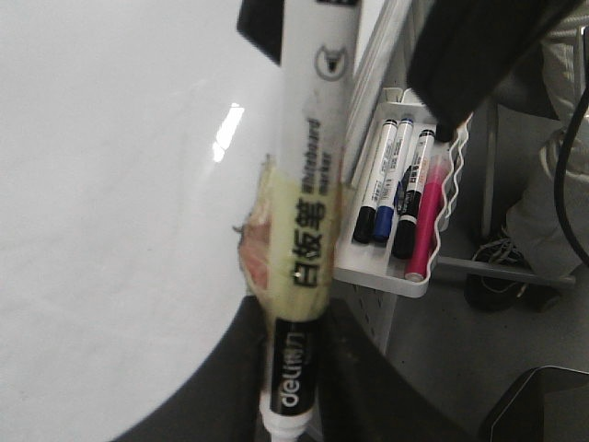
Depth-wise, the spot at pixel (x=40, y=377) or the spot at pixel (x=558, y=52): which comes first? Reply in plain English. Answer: It looks like the spot at pixel (x=40, y=377) is nearer.
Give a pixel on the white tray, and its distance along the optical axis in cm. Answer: (x=406, y=277), 36.2 centimeters
